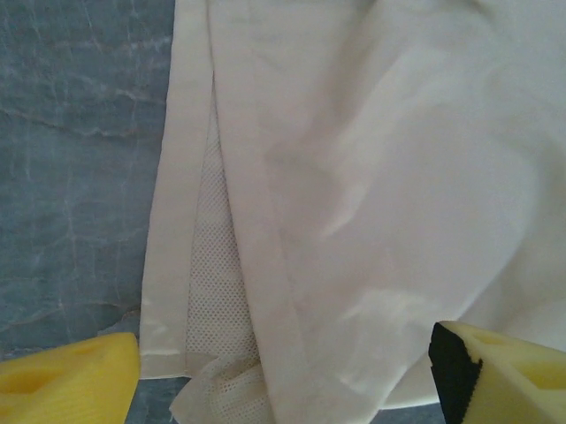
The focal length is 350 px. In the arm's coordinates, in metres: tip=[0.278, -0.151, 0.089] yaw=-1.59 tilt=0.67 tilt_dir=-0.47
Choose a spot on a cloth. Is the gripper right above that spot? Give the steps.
Cloth: pixel (392, 140)
Spot straight below the gripper: (232, 308)
Gap right in the picture: about 0.091 m
Gap up in the picture: about 0.091 m
Picture right, in the arm's axes = (cos(yaw), sin(yaw)) = (cos(-1.59), sin(-1.59)) = (-0.019, -1.000)
Picture up, in the arm's axes = (-sin(yaw), cos(yaw)) = (1.000, -0.019)
Move = gap right * picture right + gap up * picture up = 0.091 * (-0.019, -1.000) + 0.091 * (1.000, -0.019) = (0.089, -0.093) m
Target = tip + move = (0.278, -0.151) + (0.089, -0.093) = (0.367, -0.244) m
Length of the move = sqrt(0.089^2 + (-0.093)^2) = 0.129 m
Lined up (within 0.02 m)? 0.129 >= 0.02, so no
